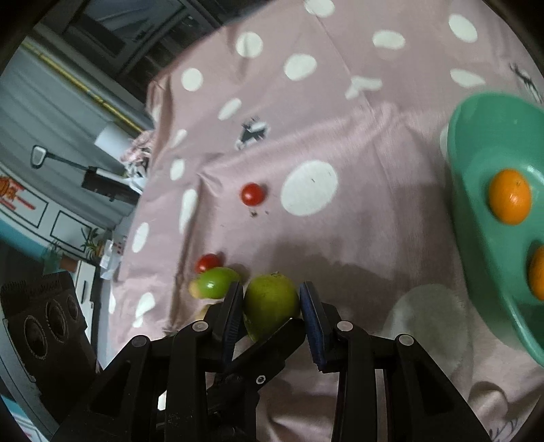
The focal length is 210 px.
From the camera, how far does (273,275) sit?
0.12 meters

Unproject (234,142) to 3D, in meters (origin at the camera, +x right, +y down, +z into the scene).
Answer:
(-0.064, -0.158, 0.338)

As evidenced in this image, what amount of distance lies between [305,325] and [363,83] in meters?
0.30

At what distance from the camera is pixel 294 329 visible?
9.3 cm

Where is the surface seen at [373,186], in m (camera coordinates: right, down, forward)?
(0.091, -0.042, 0.169)

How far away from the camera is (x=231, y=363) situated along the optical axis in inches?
2.96

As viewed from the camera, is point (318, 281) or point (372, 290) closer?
point (372, 290)

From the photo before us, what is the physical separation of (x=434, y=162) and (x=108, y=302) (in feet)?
6.86

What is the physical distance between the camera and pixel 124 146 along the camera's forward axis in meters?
0.84

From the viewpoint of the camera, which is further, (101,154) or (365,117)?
(101,154)

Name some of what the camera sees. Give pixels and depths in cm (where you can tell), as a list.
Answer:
- green fruit [270,303]: 10.1 cm
- teal bowl [476,204]

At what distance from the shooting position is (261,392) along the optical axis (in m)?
0.14

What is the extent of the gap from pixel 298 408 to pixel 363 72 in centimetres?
42.5

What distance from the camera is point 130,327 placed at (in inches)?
10.92

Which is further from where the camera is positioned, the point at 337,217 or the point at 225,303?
the point at 337,217

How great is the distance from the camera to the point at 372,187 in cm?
16.9

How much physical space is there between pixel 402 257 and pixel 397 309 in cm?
3.7

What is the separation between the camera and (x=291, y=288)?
10.8 cm
